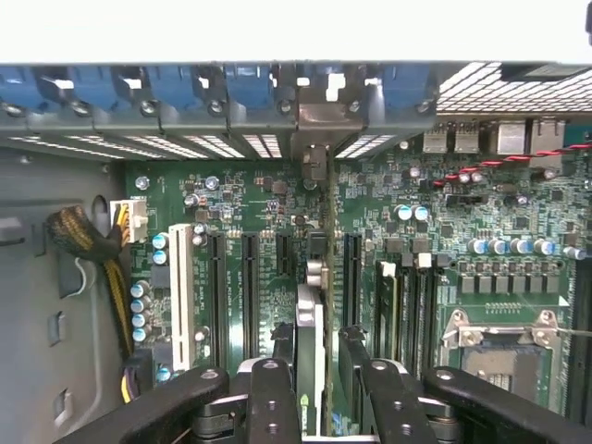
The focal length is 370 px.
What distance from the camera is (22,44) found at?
6.6 centimetres

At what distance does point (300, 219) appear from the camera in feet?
0.719

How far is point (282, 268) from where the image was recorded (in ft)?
0.718

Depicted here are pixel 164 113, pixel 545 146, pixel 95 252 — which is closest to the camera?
pixel 164 113

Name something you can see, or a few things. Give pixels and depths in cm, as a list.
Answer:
- gpu [313, 314]: 15.3 cm

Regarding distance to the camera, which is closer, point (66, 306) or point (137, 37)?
point (137, 37)

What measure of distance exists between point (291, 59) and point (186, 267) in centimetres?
16.9

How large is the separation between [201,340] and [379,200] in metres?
0.139

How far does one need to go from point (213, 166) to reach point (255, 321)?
98 millimetres

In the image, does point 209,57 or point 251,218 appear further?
point 251,218

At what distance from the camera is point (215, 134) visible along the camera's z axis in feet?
0.402

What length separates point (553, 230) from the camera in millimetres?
222

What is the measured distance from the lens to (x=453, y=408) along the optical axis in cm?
9.2

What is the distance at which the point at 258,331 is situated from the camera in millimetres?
226

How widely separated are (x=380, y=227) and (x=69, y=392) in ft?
0.614

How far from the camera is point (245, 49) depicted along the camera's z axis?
6.7 cm

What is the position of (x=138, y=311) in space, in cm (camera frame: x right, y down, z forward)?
(-9.5, 5.1, 21.9)

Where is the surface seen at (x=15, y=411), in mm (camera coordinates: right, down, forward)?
(-111, 73, 142)
